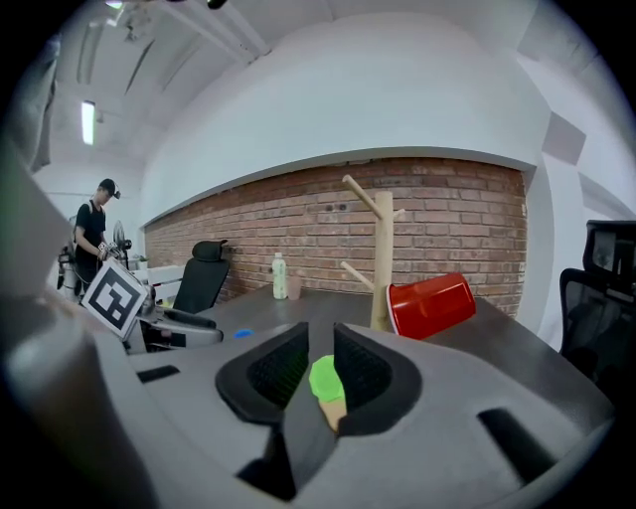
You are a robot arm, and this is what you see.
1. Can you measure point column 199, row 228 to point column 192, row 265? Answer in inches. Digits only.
19.1
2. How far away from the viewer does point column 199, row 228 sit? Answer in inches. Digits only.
48.7
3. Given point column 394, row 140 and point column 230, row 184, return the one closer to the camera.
point column 394, row 140
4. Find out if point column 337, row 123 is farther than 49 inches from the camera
No
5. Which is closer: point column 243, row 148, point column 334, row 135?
point column 334, row 135
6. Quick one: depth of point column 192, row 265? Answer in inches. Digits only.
37.4
